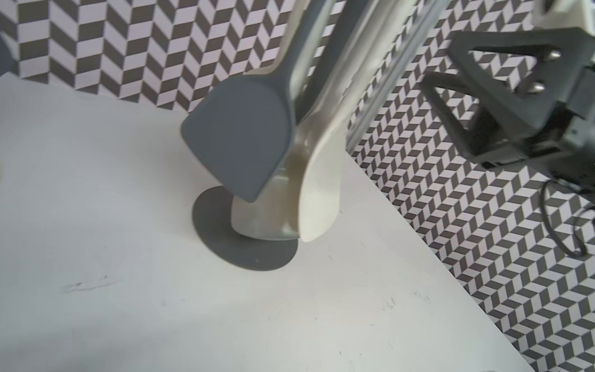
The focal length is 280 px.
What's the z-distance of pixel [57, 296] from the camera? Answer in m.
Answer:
0.226 metres
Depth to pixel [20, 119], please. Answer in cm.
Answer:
34.5 centimetres
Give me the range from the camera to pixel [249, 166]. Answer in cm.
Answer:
26.5 centimetres
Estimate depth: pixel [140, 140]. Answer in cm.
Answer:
41.6 centimetres
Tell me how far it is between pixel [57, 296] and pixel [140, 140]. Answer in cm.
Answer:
23.5 centimetres
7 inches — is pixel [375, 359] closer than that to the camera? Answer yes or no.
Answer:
no
